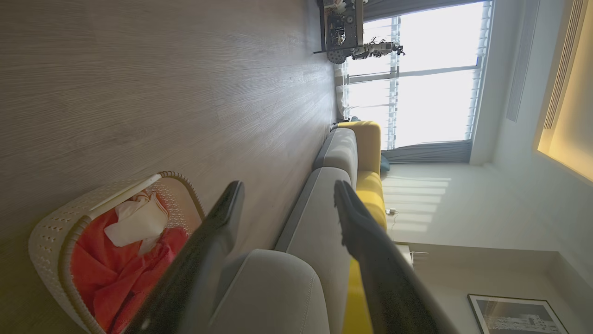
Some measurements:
* **depth to the basket seen at (46, 232):** 28 cm
* **depth difference (point (435, 126) farther than point (56, 39)):** 335 cm
* **lens-to-point (472, 184) distance:** 318 cm
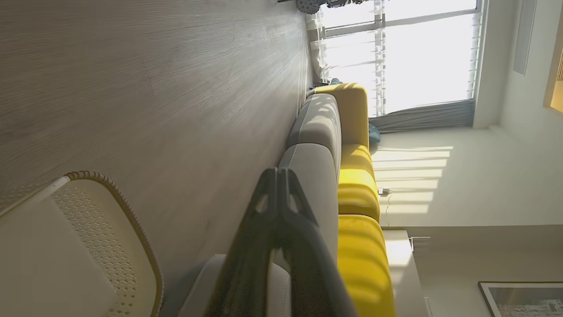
* **depth to point (94, 154):** 55 cm
* **lens-to-point (125, 243) distance:** 46 cm
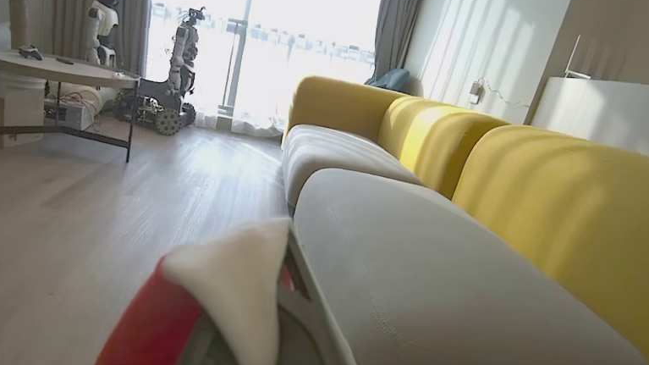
* **depth to the round table seen at (57, 69):** 185 cm
* **lens-to-point (233, 154) distance:** 301 cm
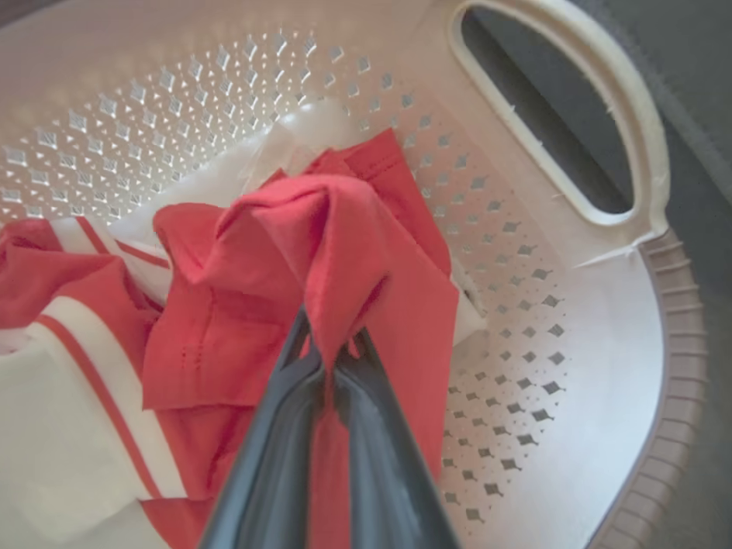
* **depth to point (98, 278):** 14 cm
* **lens-to-point (242, 133) distance:** 18 cm
